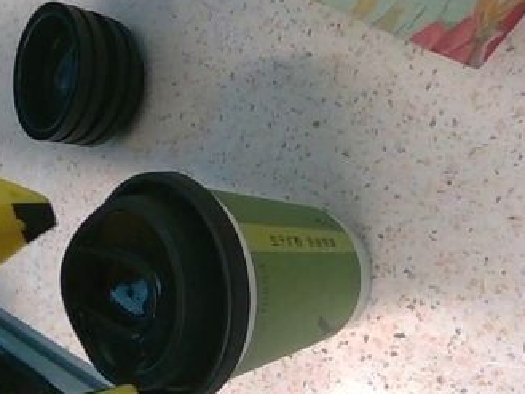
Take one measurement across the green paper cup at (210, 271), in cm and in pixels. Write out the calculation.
Actual span ≈ 7.8 cm
Edges: (161, 174), (258, 365)
Span in the image = √((258 - 161)² + (365 - 174)²) = 214 px
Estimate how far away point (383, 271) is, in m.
0.288
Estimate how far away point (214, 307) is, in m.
0.212
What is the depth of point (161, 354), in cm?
21.1
